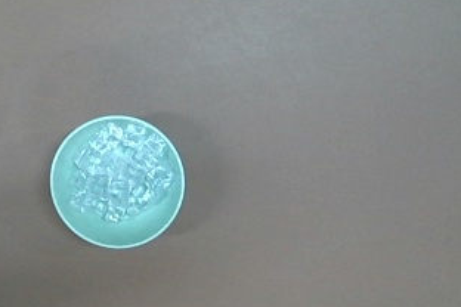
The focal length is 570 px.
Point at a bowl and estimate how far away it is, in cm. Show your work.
Location: (67, 201)
Edge pixels: (49, 182), (185, 182)
Size in pixels = 185 − 49 = 136 px
Real size ≈ 13.7 cm
Depth = focal length × real size ÷ size in pixels = 570 × 13.7 ÷ 136 = 57.4 cm
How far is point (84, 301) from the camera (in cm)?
64.7
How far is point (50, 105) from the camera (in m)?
0.61
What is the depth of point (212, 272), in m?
0.64
